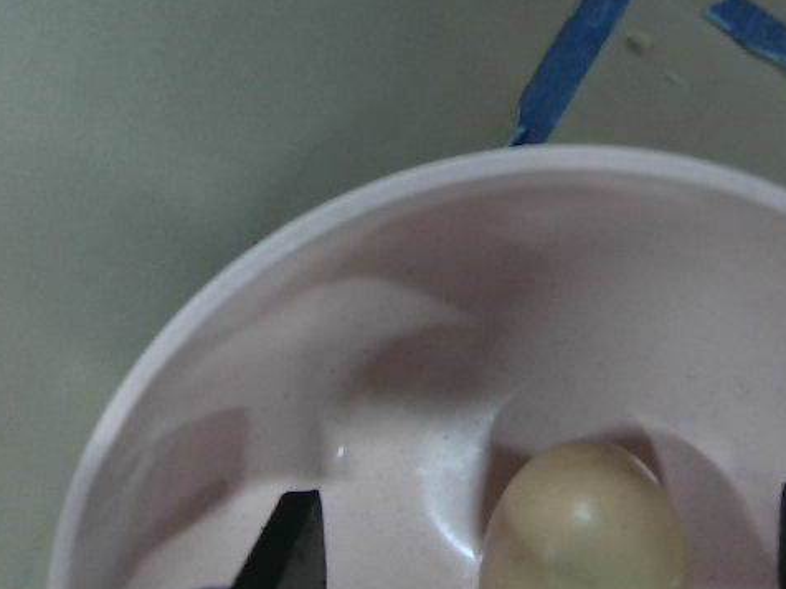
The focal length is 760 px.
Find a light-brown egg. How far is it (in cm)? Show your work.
Position in the image: (582, 538)
Edges: (486, 534), (684, 534)
Apparent span = 684 − 486 = 198 px
Real span ≈ 4.0 cm
Distance = focal length × real span / apparent span = 760 × 4.0 / 198 = 15.4 cm
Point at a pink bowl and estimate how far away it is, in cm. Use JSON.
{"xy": [451, 266], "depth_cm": 15.1}
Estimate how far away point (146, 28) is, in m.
0.164
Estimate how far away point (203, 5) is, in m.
0.164
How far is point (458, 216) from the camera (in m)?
0.136
